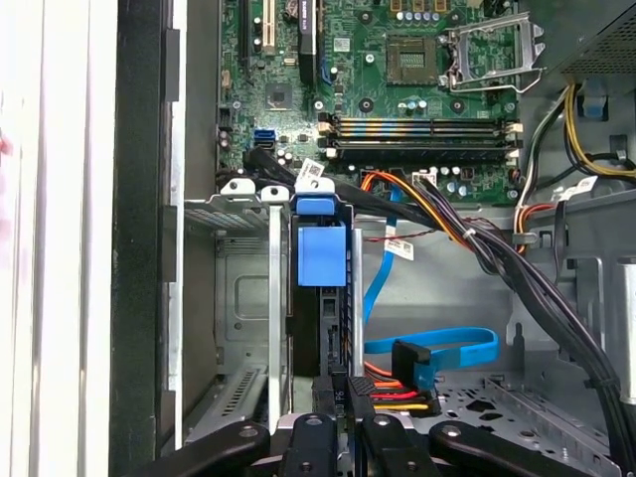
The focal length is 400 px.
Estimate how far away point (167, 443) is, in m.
0.161
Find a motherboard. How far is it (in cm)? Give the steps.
Position in the image: (336, 83)
Edge pixels: (220, 102), (516, 102)
Apparent size = 516 - 220 = 296 px
Actual size ≈ 24.5 cm
Distance from the camera = focal length × actual size / apparent size = 400 × 24.5 / 296 = 33.1 cm
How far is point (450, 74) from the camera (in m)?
0.323
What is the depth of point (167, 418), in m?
0.162
